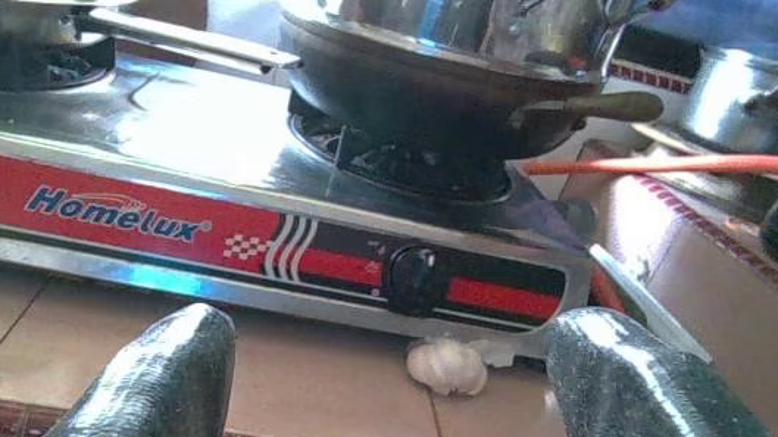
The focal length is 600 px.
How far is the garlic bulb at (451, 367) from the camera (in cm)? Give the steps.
True size ≈ 5.4 cm
Edges: (406, 367), (486, 367)
Apparent size = 486 - 406 = 80 px
Depth = focal length * true size / apparent size = 600 * 5.4 / 80 = 40.5 cm
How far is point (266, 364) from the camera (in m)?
0.39
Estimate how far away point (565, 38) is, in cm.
41.3
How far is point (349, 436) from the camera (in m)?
0.36
